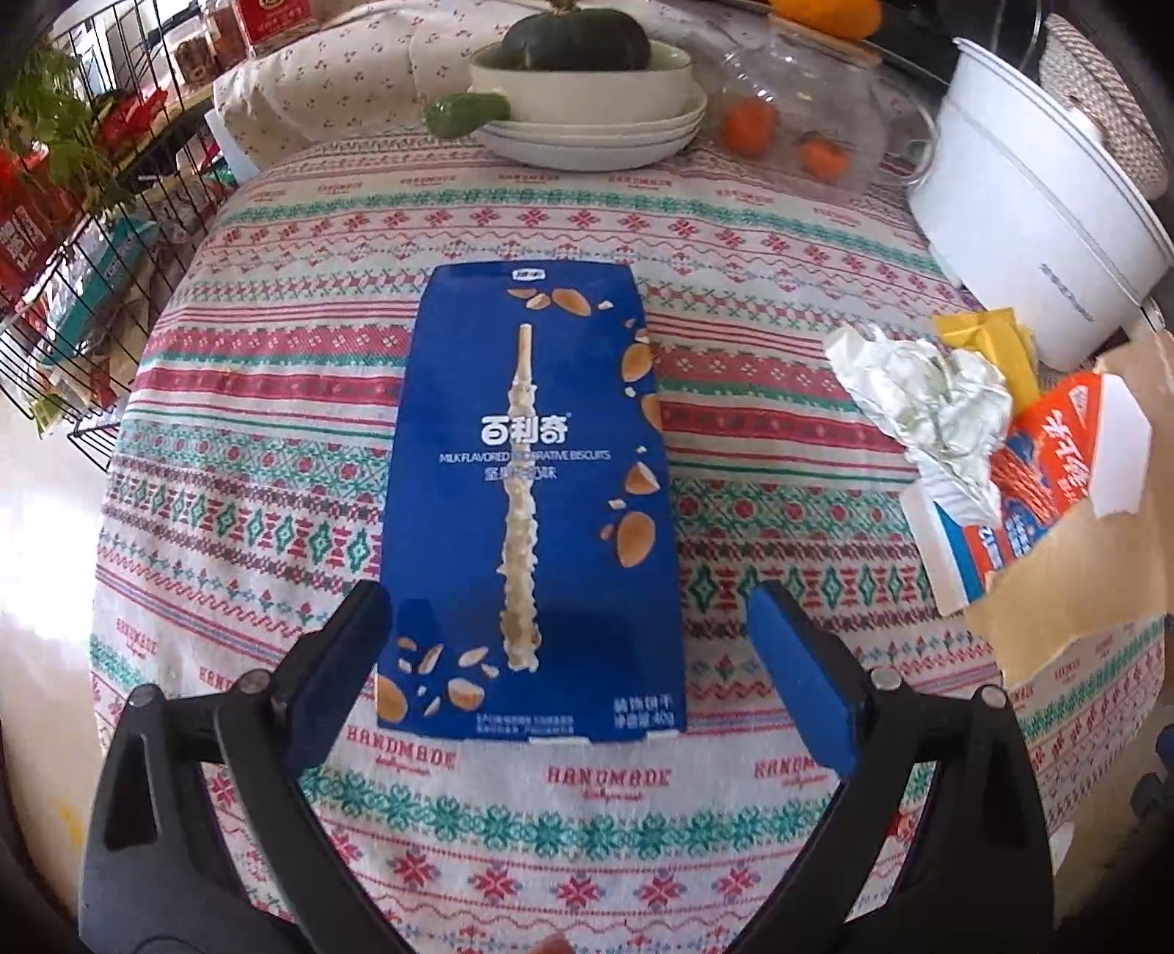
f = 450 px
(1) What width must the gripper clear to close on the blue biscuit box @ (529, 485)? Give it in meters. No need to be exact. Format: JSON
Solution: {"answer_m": 0.09}
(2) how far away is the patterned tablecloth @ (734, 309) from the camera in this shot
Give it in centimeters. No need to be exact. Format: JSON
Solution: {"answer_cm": 20}
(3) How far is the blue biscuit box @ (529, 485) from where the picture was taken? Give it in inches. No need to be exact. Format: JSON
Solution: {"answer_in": 5}
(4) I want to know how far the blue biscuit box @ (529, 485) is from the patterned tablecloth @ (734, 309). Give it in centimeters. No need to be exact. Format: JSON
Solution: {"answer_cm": 14}
